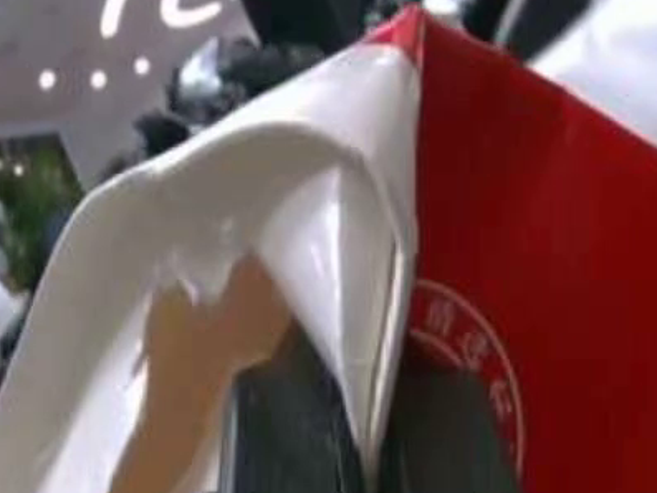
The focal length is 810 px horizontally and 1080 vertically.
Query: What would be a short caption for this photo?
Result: Close-up of a red and white paper bag
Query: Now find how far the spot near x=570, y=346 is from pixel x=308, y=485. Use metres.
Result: around 0.074 meters
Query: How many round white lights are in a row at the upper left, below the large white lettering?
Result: There are three round white lights in the row.
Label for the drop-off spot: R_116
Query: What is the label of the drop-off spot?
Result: The drop-off spot is labelled R_116.
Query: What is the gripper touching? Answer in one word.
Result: Bag
